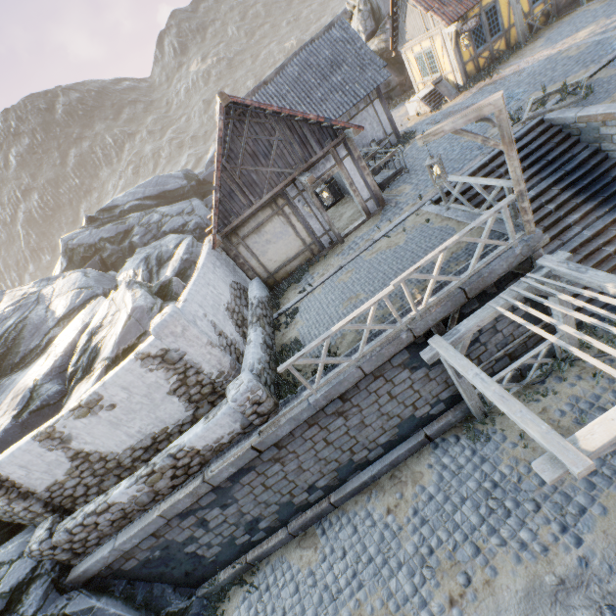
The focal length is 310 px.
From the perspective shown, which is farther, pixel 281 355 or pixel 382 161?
pixel 382 161

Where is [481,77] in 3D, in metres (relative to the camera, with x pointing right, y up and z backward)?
(8.78, 11.67, -15.96)

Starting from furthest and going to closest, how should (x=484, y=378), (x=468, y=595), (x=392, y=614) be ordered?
(x=392, y=614) → (x=468, y=595) → (x=484, y=378)

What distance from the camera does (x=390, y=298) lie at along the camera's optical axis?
321 inches

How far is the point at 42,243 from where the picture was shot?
240ft

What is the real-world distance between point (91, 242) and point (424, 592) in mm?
28153

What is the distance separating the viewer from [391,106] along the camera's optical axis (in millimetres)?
22942

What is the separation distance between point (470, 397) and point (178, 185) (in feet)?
93.8

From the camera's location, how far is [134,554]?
319 inches

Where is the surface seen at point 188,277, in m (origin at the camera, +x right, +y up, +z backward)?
(-6.83, 1.73, -17.89)

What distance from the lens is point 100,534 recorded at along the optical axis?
7787 mm

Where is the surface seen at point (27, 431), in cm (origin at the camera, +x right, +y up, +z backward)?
(-1002, -442, -1117)

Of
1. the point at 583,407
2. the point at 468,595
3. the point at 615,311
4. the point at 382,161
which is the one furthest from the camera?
the point at 382,161

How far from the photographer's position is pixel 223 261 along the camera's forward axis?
11.2 m

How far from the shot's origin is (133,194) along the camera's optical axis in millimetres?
27301

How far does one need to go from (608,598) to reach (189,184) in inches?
1246

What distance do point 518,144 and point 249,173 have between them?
28.5 ft

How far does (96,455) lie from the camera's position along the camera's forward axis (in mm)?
7890

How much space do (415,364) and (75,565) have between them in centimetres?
1001

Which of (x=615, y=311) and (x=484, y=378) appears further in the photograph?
(x=615, y=311)

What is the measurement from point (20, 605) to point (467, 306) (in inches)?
491

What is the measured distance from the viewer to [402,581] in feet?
21.9
